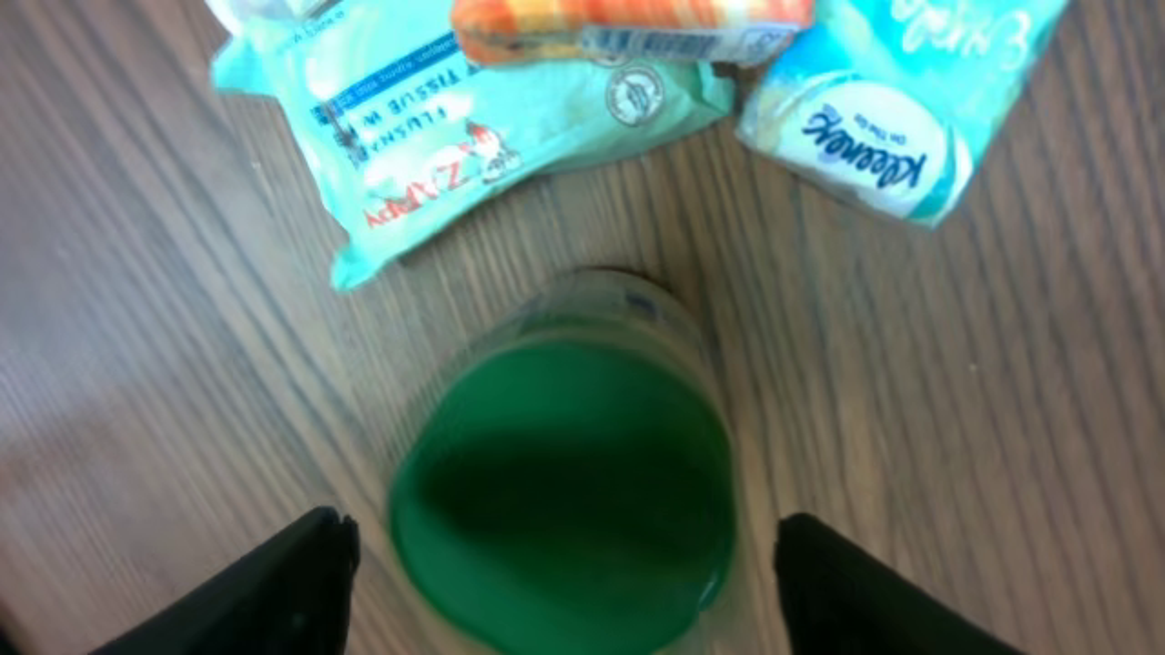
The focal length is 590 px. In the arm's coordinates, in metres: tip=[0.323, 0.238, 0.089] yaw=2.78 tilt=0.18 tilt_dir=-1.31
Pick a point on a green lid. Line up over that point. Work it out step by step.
Green lid: at (565, 524)
Where the gripper would land: (576, 541)
Gap right in the picture ≈ -0.002 m
Gap up in the picture ≈ 0.005 m
Picture right, in the arm's axes = (cos(yaw), sin(yaw)) = (cos(2.78), sin(2.78)) = (-0.935, 0.354)
Picture up, in the arm's axes = (-sin(yaw), cos(yaw)) = (-0.354, -0.935)
Move = gap right × picture right + gap up × picture up = -0.002 × (-0.935, 0.354) + 0.005 × (-0.354, -0.935) = (0.000, -0.005) m
Goal = tip + move = (0.323, 0.238) + (0.000, -0.005) = (0.323, 0.233) m
Length of the move = √(0.000² + (-0.005)²) = 0.005 m
Lined up before moving (within 0.02 m)? 0.005 < 0.02, so yes
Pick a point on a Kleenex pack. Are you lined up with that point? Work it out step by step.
Kleenex pack: at (880, 106)
Where the gripper would land: (576, 541)
Gap right in the picture ≈ 0.060 m
Gap up in the picture ≈ 0.071 m
Picture right, in the arm's axes = (cos(yaw), sin(yaw)) = (cos(2.78), sin(2.78)) = (-0.935, 0.354)
Picture up, in the arm's axes = (-sin(yaw), cos(yaw)) = (-0.354, -0.935)
Move = gap right × picture right + gap up × picture up = 0.060 × (-0.935, 0.354) + 0.071 × (-0.354, -0.935) = (-0.081, -0.045) m
Goal = tip + move = (0.323, 0.238) + (-0.081, -0.045) = (0.242, 0.193) m
Length of the move = √((-0.081)² + (-0.045)²) = 0.093 m
Lined up (within 0.02 m)? 0.093 ≥ 0.02, so no
